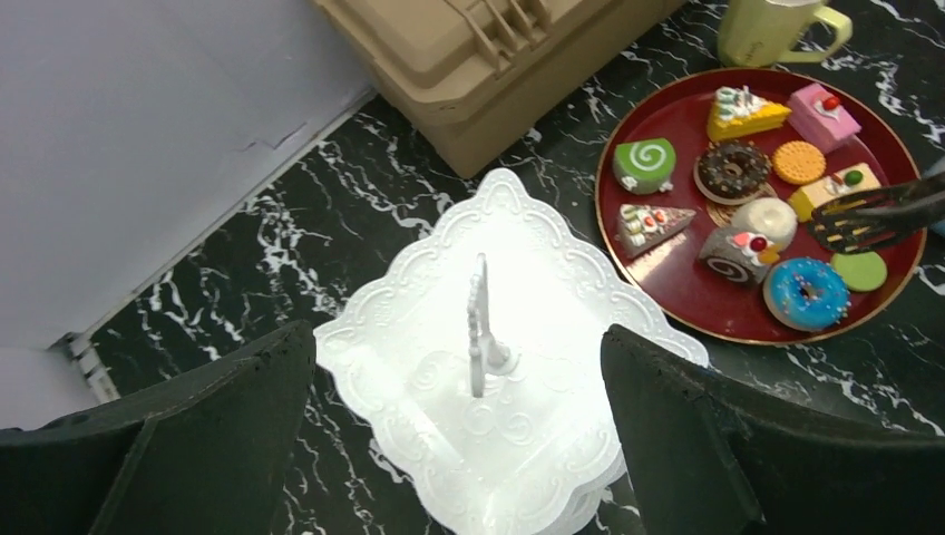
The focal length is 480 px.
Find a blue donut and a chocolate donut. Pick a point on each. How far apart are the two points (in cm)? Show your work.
Blue donut: pixel (805, 289), depth ≈ 45.1 cm
Chocolate donut: pixel (733, 166), depth ≈ 49.4 cm
Difference across the image ≈ 13.3 cm
Depth difference = 49.4 - 45.1 = 4.3 cm
Distance = sqrt(difference across the image^2 + depth difference^2) = sqrt(13.3^2 + 4.3^2) = 14.0 cm
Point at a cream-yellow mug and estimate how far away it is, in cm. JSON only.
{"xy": [762, 28], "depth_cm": 46.8}
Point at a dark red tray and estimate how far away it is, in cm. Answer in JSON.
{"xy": [720, 307], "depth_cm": 47.3}
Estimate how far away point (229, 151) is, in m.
0.580
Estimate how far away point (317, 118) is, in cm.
62.3
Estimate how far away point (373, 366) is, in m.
0.246
